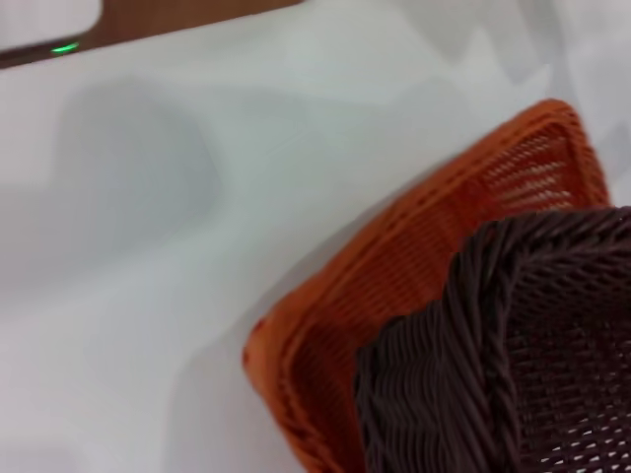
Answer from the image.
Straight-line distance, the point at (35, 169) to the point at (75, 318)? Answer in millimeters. 79mm
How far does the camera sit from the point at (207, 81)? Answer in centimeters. 35.2cm
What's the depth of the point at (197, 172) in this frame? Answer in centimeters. 34.9cm
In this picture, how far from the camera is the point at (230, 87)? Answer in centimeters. 36.0cm
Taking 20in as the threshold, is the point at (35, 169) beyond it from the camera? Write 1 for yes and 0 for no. 0
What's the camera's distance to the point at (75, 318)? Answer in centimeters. 31.4cm
